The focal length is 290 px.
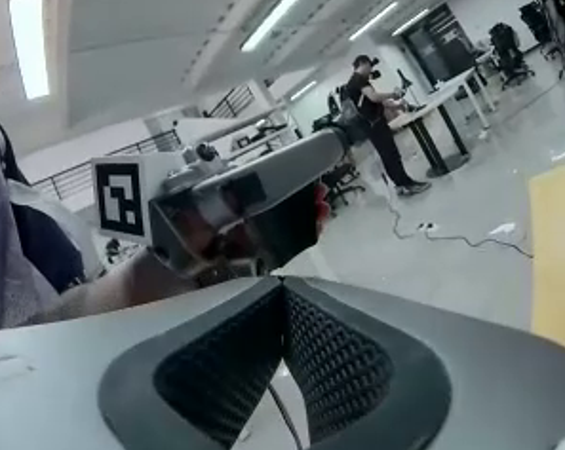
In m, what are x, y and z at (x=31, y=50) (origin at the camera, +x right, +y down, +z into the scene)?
(-1.656, -0.984, 1.259)

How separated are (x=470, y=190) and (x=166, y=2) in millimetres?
3230

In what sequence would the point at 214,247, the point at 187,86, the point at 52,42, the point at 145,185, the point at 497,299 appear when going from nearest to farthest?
the point at 145,185 < the point at 214,247 < the point at 497,299 < the point at 52,42 < the point at 187,86

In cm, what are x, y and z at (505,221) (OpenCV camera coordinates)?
(141.1, 6.1, 161.2)

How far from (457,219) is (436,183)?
0.880m

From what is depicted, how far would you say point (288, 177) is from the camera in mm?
182

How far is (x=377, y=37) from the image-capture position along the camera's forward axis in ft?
12.729

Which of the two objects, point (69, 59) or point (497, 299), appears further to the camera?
point (69, 59)

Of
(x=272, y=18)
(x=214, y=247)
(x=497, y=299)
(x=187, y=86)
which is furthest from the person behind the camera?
(x=187, y=86)

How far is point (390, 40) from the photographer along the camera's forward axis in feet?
12.645

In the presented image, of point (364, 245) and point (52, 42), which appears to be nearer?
point (52, 42)

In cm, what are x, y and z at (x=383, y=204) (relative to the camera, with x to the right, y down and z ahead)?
(113.1, -20.1, 317.2)

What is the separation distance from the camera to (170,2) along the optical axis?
2010 millimetres

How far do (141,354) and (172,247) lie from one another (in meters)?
0.128

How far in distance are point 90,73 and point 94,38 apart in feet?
1.912

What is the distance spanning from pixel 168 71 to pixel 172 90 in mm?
479

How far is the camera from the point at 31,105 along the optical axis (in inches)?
90.29

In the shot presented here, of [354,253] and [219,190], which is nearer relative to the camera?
[219,190]

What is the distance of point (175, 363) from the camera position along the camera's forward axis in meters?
0.082

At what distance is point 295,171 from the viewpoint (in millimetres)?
181

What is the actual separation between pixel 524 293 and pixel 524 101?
321.6cm

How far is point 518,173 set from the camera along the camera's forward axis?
1.876 meters

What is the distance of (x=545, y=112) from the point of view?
88.88 inches
